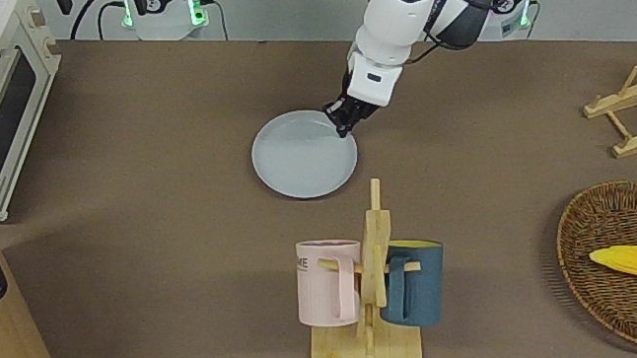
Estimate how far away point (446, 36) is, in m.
0.93
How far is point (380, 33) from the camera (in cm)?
86.6
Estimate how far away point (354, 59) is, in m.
0.92
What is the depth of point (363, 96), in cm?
90.4
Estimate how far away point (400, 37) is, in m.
0.86
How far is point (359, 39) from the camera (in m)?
0.91
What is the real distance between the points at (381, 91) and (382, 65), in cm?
3.9
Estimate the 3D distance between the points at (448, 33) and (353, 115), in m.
0.22
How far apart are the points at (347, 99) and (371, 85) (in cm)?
9.6
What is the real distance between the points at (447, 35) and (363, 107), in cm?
19.8
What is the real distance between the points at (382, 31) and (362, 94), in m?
0.10
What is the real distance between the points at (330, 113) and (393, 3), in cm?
24.5
